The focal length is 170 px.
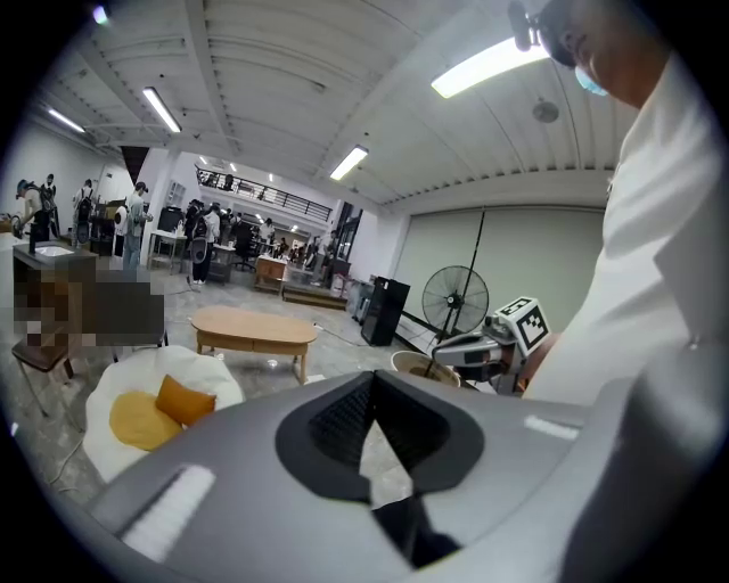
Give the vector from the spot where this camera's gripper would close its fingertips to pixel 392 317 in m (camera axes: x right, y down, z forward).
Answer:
(0.394, 0.379, 2.488)

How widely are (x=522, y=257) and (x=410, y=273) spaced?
2051 mm

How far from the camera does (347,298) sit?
405.7 cm

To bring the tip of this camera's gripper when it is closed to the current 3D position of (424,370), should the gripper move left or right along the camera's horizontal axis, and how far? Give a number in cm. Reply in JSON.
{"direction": "right", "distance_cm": 72.1}

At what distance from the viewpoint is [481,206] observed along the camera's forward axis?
230.2cm

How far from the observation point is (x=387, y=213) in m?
4.252

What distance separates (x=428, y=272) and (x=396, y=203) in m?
1.948

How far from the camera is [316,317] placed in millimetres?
3030

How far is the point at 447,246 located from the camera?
2834 millimetres

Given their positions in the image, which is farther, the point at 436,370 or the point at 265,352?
the point at 436,370

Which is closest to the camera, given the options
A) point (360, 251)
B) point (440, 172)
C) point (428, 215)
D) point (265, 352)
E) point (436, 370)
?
point (265, 352)

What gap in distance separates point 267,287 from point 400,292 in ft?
9.293

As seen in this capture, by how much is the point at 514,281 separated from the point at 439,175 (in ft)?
6.570

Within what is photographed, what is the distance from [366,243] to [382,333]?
3149 millimetres

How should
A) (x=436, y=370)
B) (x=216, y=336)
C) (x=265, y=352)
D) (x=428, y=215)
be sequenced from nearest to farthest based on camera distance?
(x=216, y=336)
(x=265, y=352)
(x=436, y=370)
(x=428, y=215)

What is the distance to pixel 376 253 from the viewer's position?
4.372 metres

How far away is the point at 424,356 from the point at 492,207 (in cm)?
244.1

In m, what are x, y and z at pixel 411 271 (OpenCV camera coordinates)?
(0.944, -0.365, 3.480)

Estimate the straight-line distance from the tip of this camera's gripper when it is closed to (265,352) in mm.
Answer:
1302

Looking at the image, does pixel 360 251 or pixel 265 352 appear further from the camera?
pixel 360 251

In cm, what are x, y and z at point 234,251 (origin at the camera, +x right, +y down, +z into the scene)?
(-274.6, -79.3, 301.3)

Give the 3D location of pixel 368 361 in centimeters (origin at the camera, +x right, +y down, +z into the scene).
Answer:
(2.8, 90.6, 204.4)

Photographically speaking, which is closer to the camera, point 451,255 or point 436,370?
point 436,370

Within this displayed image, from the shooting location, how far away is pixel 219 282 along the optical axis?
2.955 meters

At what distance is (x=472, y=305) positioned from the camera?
5.723 feet

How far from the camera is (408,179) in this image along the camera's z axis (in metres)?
2.788

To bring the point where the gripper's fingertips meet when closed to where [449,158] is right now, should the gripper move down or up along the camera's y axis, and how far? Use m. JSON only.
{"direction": "up", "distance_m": 1.875}
